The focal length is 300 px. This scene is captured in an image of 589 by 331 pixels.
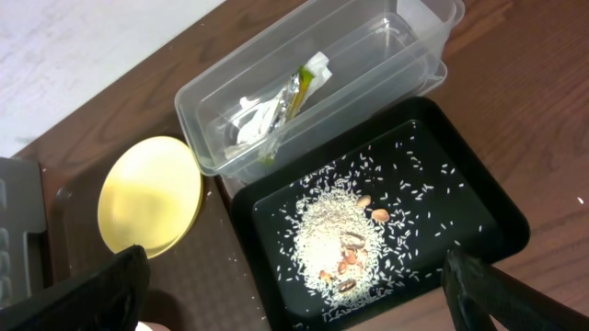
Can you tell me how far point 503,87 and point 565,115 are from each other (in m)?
0.066

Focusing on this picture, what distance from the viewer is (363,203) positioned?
1.155ft

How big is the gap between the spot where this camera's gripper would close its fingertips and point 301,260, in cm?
27.5

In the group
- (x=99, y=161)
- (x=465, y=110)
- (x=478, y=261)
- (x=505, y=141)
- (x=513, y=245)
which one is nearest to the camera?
(x=478, y=261)

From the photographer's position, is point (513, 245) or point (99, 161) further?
point (99, 161)

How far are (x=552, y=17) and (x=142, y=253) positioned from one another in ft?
1.604

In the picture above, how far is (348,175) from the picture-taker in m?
0.369

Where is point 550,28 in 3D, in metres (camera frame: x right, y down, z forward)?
(0.308, -0.161, 0.352)

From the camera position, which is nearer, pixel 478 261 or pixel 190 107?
pixel 478 261

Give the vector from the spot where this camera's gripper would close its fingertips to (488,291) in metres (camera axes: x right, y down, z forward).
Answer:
(0.049, -0.003, -0.021)

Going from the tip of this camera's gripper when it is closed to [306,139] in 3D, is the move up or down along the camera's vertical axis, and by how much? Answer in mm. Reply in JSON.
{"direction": "up", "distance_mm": 64}

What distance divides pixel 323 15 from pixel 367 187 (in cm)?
21.9

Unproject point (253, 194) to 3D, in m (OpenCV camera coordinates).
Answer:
(-0.049, 0.039, 0.387)

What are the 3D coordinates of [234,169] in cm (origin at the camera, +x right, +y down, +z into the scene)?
(-6.6, 0.6, 34.4)

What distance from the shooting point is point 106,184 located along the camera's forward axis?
47.1 centimetres

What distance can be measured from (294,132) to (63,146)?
1.651ft

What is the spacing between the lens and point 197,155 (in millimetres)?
330

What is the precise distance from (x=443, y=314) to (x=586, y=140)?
0.233 meters

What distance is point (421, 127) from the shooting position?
1.170ft

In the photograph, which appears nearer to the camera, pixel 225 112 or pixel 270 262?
pixel 270 262

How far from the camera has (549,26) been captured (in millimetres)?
353

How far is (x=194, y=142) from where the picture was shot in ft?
1.119

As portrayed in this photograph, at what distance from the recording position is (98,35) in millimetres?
498

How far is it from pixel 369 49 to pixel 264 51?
14.9 centimetres

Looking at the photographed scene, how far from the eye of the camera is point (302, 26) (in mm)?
370

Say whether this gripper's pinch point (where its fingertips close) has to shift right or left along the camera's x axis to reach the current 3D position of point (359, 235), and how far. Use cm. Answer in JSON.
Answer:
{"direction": "right", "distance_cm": 7.8}

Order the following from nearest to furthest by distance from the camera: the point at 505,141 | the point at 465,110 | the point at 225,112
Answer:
the point at 505,141 → the point at 465,110 → the point at 225,112
